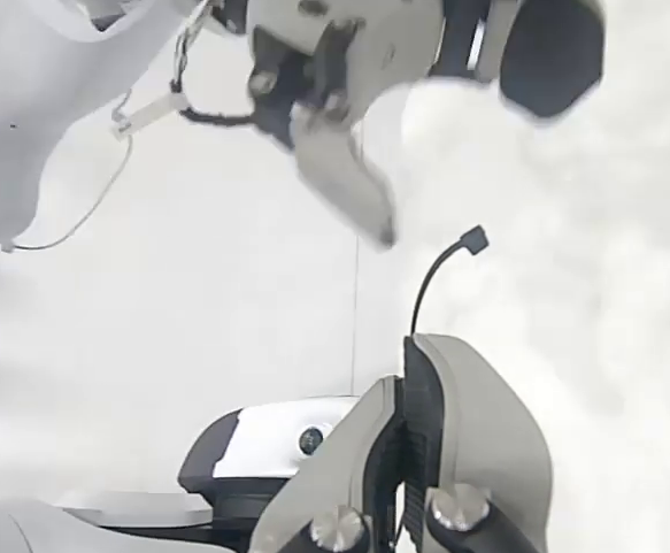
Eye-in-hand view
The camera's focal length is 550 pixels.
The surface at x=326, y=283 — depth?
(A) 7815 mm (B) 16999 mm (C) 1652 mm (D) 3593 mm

C

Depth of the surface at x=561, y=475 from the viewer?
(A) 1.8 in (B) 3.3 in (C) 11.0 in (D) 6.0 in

C

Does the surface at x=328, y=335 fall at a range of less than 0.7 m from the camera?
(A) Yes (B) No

B

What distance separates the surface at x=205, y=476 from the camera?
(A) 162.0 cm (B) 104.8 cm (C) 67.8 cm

B

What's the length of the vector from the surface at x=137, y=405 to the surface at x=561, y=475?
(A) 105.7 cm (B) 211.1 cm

B

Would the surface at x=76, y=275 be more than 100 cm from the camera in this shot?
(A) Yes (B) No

A

